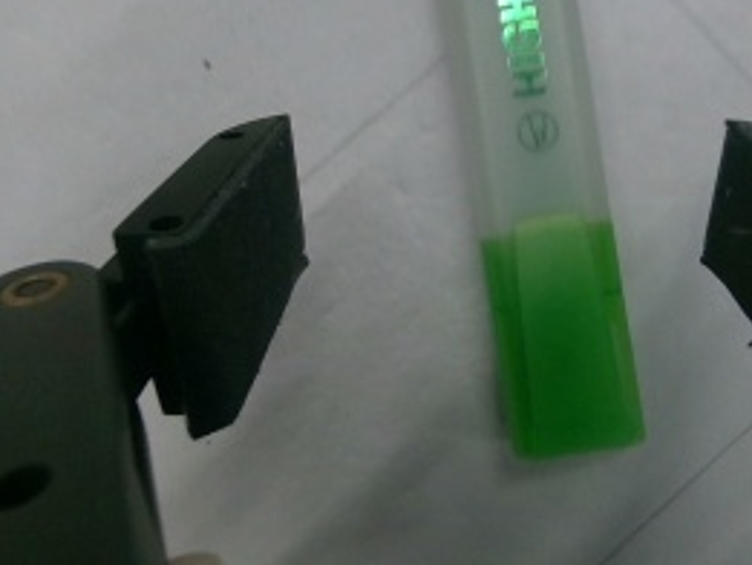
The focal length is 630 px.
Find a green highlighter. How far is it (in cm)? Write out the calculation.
Pixel: (520, 82)
Endpoints: (472, 168), (598, 149)
Size in pixels = √((598 - 472)² + (168 - 149)²) = 127 px
True size ≈ 2.3 cm
Distance from the camera = focal length · true size / size in pixels = 630 · 2.3 / 127 = 11.4 cm
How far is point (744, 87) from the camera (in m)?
0.122
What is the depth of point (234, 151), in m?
0.090
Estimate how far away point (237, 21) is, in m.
0.124
